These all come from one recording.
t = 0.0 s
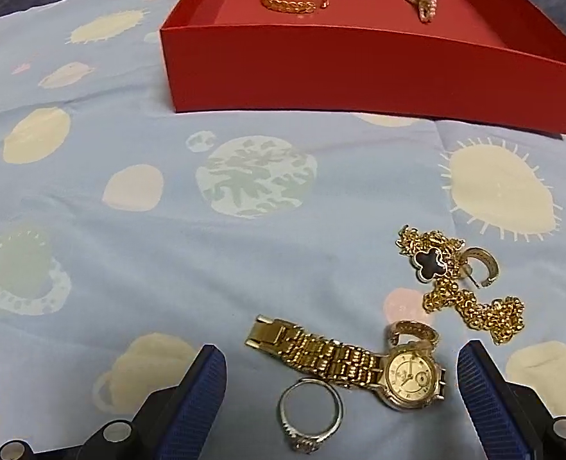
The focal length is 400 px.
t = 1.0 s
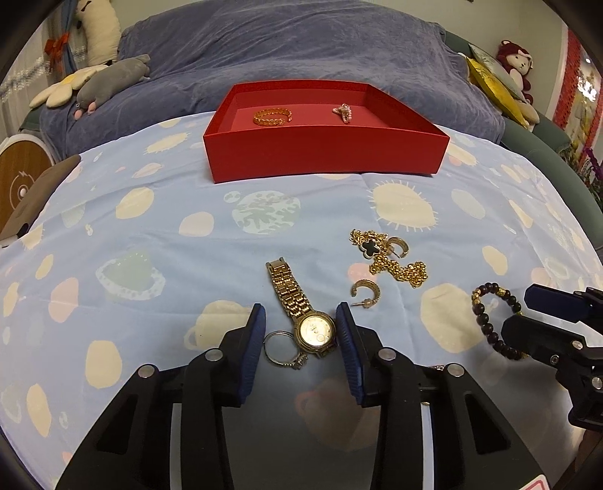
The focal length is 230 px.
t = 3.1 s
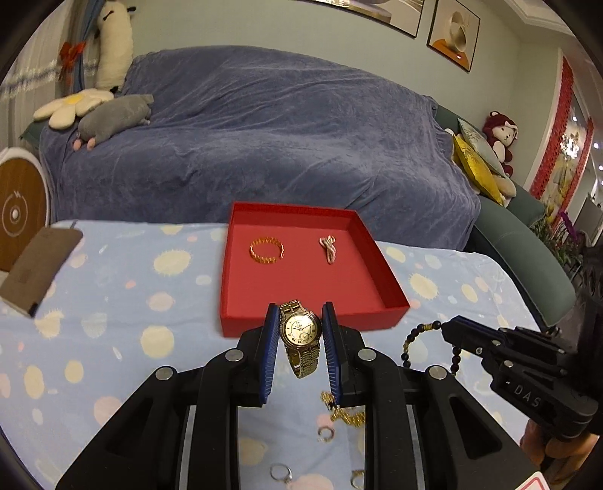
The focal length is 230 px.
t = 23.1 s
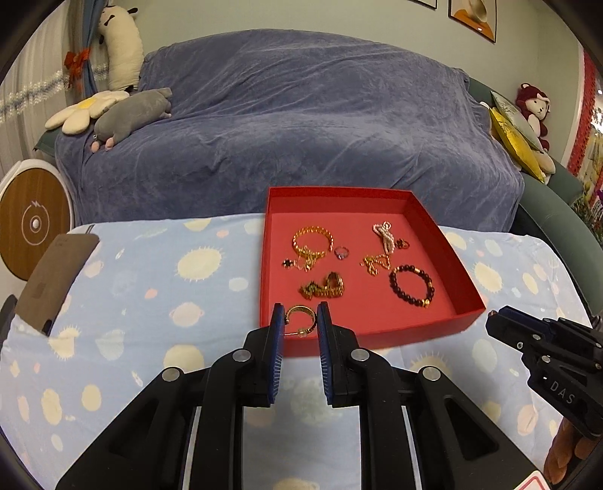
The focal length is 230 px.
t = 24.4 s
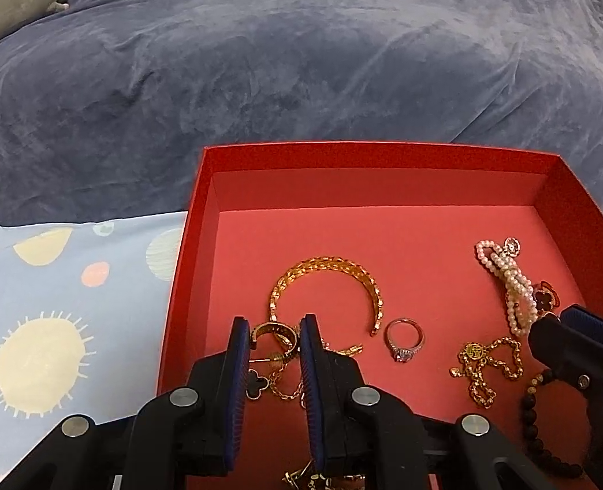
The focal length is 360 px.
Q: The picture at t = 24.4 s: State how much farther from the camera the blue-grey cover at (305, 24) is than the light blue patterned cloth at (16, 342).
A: The blue-grey cover at (305, 24) is 363 millimeters farther back.
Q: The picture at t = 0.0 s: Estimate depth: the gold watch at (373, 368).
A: Its depth is about 118 millimeters.
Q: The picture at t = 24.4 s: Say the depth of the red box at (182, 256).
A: Around 138 millimeters.
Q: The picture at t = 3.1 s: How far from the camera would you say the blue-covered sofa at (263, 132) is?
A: Maybe 939 millimeters.
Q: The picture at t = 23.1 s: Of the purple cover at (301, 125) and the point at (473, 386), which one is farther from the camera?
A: The purple cover at (301, 125) is further.
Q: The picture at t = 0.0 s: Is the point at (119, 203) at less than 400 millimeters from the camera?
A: yes
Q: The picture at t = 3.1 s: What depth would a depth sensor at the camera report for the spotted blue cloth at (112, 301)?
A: Around 240 millimeters.
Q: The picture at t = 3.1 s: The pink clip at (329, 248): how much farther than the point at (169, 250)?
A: by 70 millimeters
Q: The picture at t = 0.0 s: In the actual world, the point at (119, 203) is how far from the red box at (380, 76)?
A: About 134 millimeters, straight-line.
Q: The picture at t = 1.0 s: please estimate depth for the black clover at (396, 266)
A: It's about 149 millimeters away.
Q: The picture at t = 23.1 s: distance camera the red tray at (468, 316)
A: That's 194 millimeters.
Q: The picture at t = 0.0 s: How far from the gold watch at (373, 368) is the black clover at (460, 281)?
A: Estimated: 54 millimeters.
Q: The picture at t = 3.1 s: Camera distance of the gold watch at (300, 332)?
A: It's about 116 millimeters away.
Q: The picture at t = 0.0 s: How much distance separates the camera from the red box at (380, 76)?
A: It's about 181 millimeters away.
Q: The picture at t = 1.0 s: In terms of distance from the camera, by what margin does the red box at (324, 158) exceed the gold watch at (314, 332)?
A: Looks like 82 millimeters.
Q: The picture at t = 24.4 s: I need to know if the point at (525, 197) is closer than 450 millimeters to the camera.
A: yes
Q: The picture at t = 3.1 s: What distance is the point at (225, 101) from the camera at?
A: Around 928 millimeters.
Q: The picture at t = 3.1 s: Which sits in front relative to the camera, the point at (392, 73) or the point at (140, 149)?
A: The point at (140, 149) sits closer.
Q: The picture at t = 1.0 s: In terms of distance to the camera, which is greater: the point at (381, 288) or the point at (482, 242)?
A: The point at (482, 242), it's more distant.
